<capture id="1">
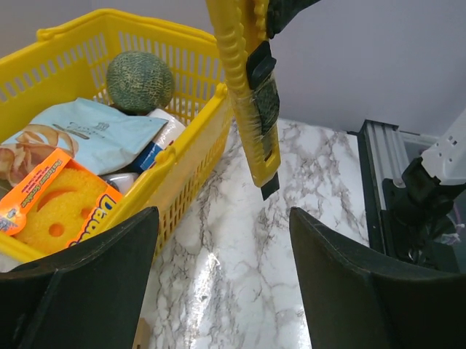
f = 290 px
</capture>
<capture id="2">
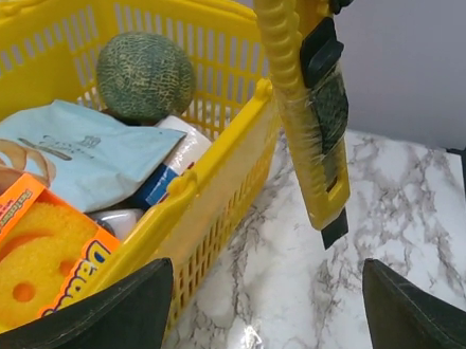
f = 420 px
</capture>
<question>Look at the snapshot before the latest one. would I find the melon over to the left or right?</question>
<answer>left</answer>
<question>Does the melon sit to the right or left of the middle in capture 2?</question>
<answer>left</answer>
